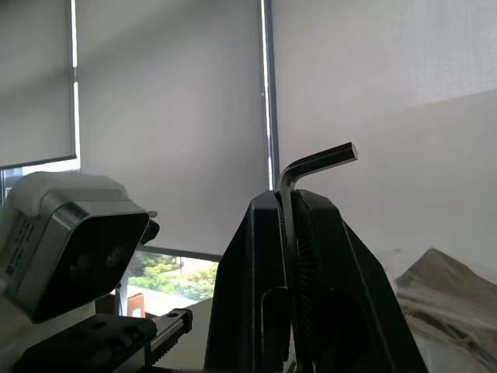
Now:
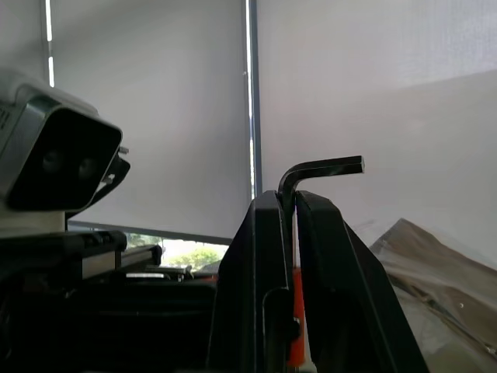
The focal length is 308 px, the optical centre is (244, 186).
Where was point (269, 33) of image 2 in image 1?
[286, 54]
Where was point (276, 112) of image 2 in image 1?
[294, 132]
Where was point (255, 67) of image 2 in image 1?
[272, 87]
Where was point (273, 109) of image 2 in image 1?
[292, 129]
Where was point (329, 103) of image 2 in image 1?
[349, 123]
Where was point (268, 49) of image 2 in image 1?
[285, 70]
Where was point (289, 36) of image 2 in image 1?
[306, 56]
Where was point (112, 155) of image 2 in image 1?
moved
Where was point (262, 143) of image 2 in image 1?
[281, 163]
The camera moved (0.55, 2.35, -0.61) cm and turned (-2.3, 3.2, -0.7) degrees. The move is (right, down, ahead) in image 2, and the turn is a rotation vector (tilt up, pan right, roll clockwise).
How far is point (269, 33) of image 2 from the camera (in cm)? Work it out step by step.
Same point in image 1: (286, 54)
Lens distortion: small
With the camera's turn undone = (286, 54) rotated by (2.3, -3.2, 0.7) degrees = (271, 40)
Shift in y = 40 − 33 = 7 px, too small to triangulate
Depth by eye ≈ 78.2 cm
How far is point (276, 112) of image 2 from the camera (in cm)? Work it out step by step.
Same point in image 1: (294, 132)
Lens distortion: small
With the camera's turn undone = (294, 132) rotated by (2.3, -3.2, 0.7) degrees = (278, 120)
Shift in y = 120 − 112 = 8 px, too small to triangulate
Depth by eye ≈ 79.5 cm
